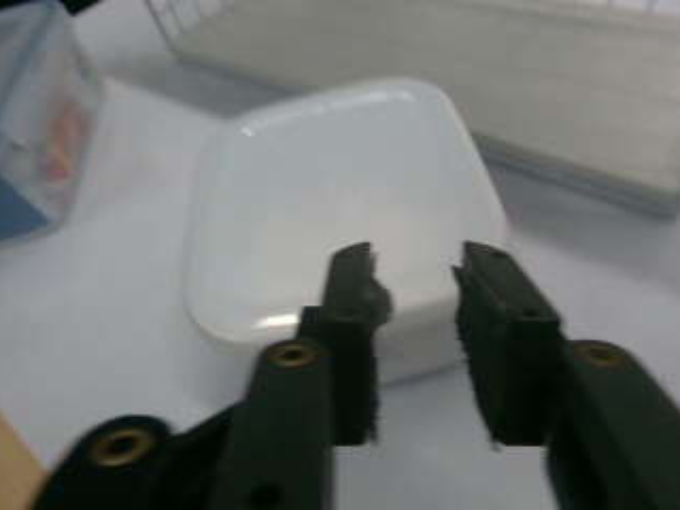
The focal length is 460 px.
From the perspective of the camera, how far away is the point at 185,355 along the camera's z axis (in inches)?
8.92

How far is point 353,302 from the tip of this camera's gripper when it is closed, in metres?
0.04

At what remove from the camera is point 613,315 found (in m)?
0.19

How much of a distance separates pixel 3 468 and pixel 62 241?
0.436 feet

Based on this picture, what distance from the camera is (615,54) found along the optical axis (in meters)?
0.26

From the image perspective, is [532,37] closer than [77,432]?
No

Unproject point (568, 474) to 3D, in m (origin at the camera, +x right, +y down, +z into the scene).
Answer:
(0.033, 0.032, 0.064)

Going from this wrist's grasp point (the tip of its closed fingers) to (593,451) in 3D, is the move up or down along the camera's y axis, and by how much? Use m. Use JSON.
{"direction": "down", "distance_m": 0.017}

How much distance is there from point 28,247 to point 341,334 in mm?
296

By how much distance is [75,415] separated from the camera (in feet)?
0.73

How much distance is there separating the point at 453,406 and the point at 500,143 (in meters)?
0.14

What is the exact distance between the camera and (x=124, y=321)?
248 mm

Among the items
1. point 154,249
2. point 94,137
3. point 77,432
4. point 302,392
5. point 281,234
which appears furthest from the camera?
point 94,137

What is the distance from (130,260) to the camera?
10.78 inches

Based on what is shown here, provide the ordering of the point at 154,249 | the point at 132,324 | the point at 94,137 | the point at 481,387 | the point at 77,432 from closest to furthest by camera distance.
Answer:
the point at 481,387
the point at 77,432
the point at 132,324
the point at 154,249
the point at 94,137

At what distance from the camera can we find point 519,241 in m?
0.22

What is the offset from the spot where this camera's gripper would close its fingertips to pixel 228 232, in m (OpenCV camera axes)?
(-0.060, -0.015, 0.069)

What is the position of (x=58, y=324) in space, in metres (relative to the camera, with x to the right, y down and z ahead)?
(-0.149, 0.037, 0.257)

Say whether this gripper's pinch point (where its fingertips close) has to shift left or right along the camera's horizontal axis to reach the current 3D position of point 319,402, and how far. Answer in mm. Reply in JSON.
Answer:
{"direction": "left", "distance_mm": 21}

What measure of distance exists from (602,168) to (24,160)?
31.4 centimetres

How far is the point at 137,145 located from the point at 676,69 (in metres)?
0.35

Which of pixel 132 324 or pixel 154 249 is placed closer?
pixel 132 324

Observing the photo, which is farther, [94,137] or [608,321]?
[94,137]

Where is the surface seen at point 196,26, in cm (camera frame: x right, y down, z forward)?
(-12.4, -19.9, 41.1)

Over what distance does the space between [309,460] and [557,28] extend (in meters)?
0.33

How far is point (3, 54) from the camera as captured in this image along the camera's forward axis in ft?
1.02

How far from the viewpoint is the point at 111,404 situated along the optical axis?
8.68 inches
